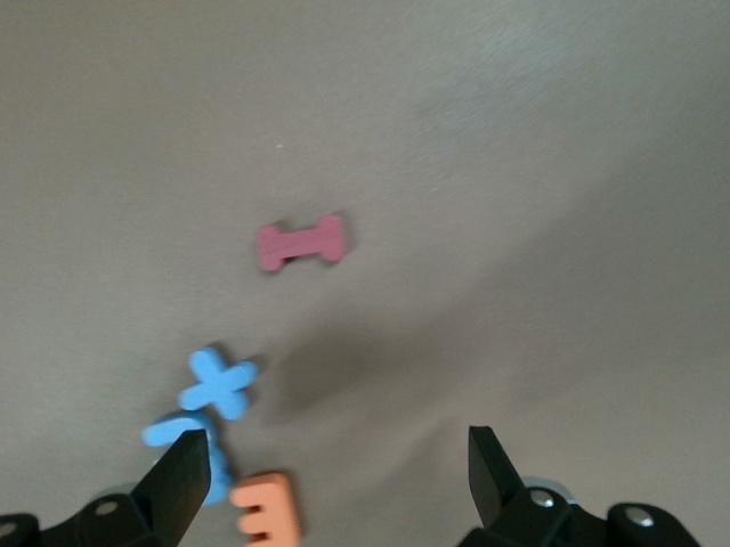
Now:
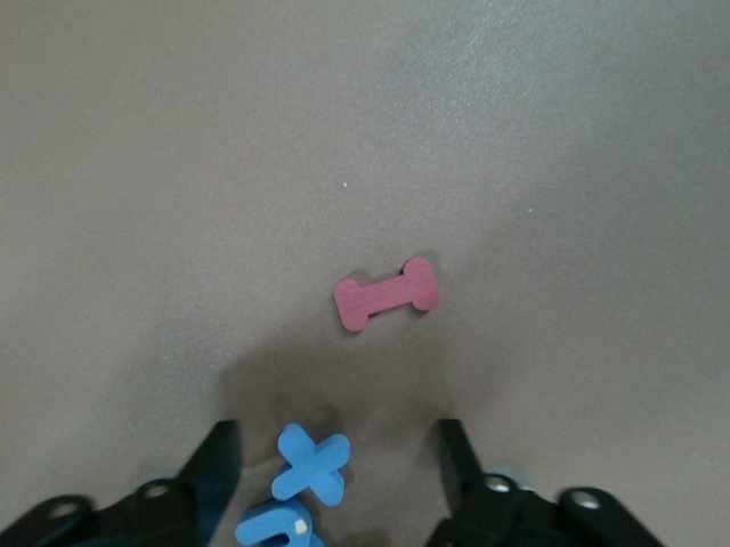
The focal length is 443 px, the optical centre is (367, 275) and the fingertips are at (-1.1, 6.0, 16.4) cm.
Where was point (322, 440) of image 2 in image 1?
[233, 363]
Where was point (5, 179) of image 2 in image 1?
out of view
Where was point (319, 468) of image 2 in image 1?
[226, 387]
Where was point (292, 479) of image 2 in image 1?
[200, 393]
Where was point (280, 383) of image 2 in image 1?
[200, 308]
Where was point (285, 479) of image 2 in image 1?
[194, 392]
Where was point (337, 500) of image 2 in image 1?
[238, 416]
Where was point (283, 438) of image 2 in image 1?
[196, 356]
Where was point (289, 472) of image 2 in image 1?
[198, 387]
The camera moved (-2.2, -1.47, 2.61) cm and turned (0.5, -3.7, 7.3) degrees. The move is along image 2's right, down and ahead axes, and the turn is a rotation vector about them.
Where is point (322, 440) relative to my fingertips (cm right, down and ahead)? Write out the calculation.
Match in image 1: (233, 363)
Lens distortion: small
Corrected for the turn = (233, 363) rotated by (-0.5, 3.7, -7.3) degrees = (276, 380)
Parallax in y = 380 − 440 = -60 px
Pixels from centre = 380 − 275 = 105 px
Depth = (focal length × move down − pixels from centre × move ahead) ÷ parallax = (443 × (-1.47) − 105 × 2.61) ÷ (-60) = (-651.21 − 274.05) ÷ (-60) = -925.26 ÷ (-60) = 15.4 cm
Right of the camera = (x − centre x) × depth ÷ focal length = (322 − 367) × 15.4 ÷ 443 = -1.6 cm
Down from the camera = (y − centre y) × depth ÷ focal length = (440 − 275) × 15.4 ÷ 443 = 5.7 cm
From the fingertips = (right, down, depth) − fingertips = (-1.6, 5.7, 15.4) − (-1.1, 6.0, 16.4) = (-0.5, -0.3, -1.0) cm
Would closing now pinch that exact spot? yes
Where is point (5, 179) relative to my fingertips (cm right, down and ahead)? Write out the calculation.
Match in image 1: out of view, so can't triangulate
Depth ≈ 15.2 cm
Right of the camera ≈ -12.6 cm
Down from the camera ≈ -3.3 cm
From the fingertips = (right, down, depth) − fingertips = (-12.6, -3.3, 15.2) − (-1.1, 6.0, 16.4) = (-11.5, -9.3, -1.2) cm
Would closing now pinch that exact spot? no
